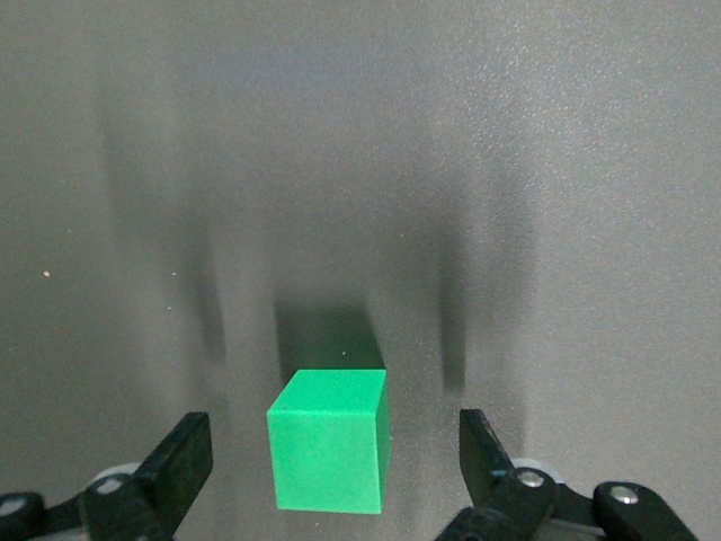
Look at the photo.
What distance is the green cube at (329,422) from the robot's fingertips? Roughly is fine.
~3 cm
